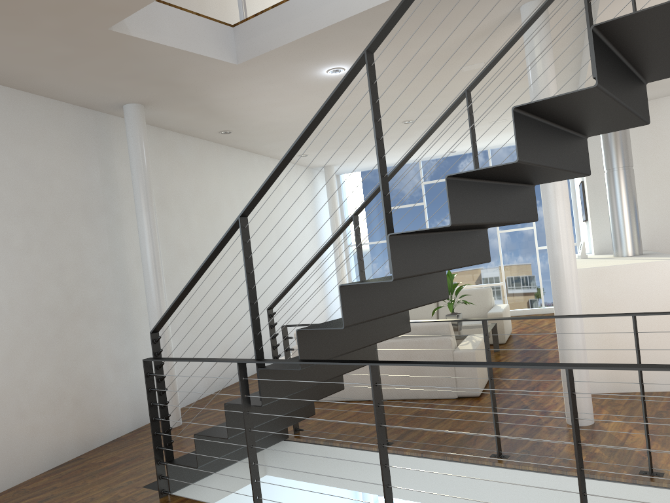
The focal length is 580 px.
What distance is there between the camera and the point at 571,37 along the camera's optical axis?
12.9 ft

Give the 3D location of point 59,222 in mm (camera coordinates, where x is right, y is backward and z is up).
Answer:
(-1850, -3901, 298)

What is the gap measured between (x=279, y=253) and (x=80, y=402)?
3.39 meters

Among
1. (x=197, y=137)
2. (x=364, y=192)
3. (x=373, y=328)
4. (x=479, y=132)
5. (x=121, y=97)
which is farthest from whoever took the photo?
(x=364, y=192)

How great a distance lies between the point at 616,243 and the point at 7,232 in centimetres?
448

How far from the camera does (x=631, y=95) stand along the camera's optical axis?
2062 millimetres

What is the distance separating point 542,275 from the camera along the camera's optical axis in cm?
817

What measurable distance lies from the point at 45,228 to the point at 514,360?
3958 millimetres

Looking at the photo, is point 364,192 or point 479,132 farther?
point 364,192

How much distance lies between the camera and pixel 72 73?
11.5 feet

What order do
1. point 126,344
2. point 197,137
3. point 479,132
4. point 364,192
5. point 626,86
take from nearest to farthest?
point 626,86
point 126,344
point 197,137
point 479,132
point 364,192

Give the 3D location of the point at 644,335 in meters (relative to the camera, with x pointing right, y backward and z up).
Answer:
(2.01, -3.77, -0.45)

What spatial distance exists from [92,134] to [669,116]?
192 inches

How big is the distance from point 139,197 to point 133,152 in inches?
13.1

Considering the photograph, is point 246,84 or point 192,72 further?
point 246,84

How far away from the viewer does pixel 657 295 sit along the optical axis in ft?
12.3

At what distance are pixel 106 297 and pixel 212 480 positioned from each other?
159 cm

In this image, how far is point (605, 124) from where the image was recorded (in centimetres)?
224

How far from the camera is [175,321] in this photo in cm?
495

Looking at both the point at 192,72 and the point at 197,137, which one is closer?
the point at 192,72

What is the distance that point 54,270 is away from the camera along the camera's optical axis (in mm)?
3816

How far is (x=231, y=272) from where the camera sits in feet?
19.3

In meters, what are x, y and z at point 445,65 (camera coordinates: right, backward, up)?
(0.81, -4.23, 1.46)
